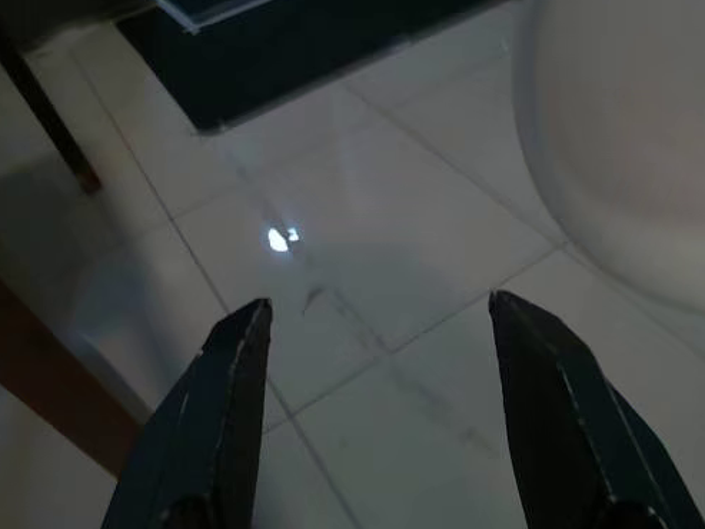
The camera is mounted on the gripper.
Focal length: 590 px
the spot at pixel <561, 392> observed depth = 8.1 centimetres.
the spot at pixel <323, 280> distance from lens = 100.8 centimetres.
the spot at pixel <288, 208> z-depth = 113.0 centimetres.
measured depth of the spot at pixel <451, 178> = 111.8 centimetres.
